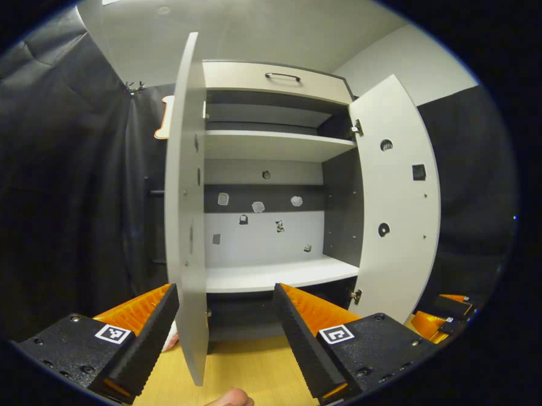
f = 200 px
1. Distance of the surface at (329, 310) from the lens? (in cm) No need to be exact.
10 centimeters
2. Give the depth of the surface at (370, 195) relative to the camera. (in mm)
508 millimeters
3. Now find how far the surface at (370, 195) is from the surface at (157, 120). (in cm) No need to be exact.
94 centimeters
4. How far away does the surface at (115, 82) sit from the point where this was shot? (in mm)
487 millimeters
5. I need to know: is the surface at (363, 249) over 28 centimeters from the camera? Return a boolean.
true
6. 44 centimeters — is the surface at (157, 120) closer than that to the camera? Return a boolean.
false
